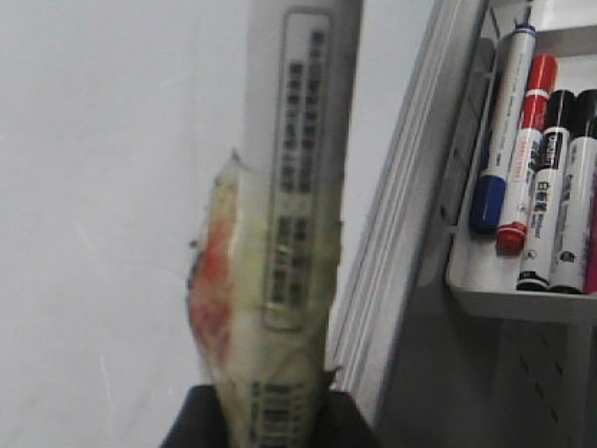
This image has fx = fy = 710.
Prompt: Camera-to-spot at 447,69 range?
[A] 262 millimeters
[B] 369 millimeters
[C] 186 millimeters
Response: A

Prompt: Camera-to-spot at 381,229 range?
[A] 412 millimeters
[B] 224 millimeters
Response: B

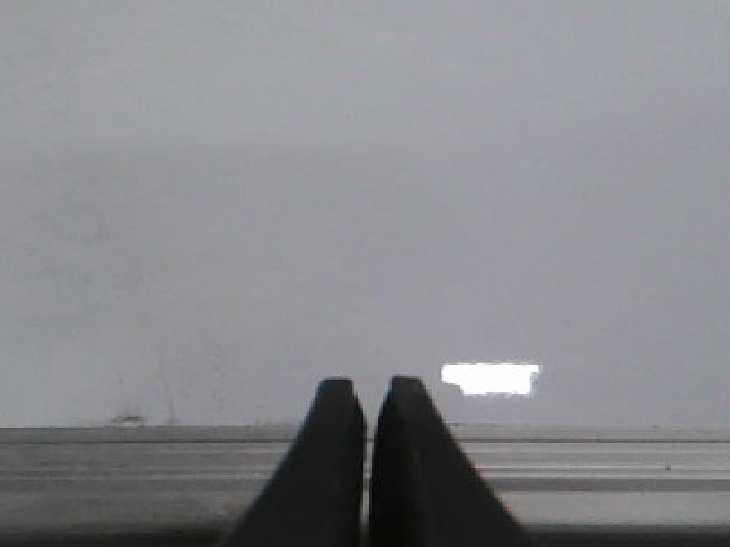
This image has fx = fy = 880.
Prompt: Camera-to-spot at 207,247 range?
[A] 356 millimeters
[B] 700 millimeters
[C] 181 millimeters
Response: C

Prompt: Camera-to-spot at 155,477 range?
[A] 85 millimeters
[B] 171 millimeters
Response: B

